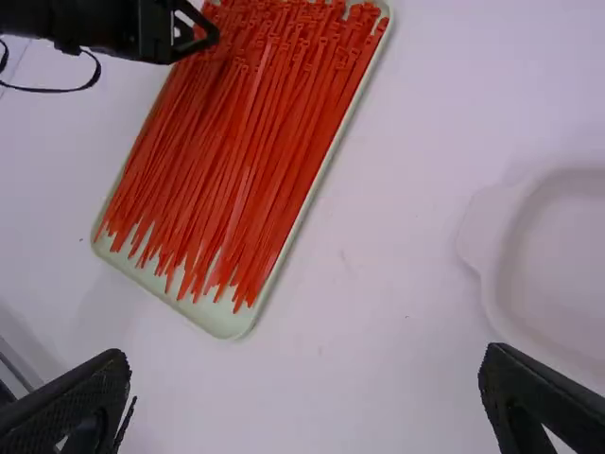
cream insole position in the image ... not found
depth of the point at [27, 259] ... 51.2 cm
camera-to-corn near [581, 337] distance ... no corn in view
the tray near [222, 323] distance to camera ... 36.2 cm
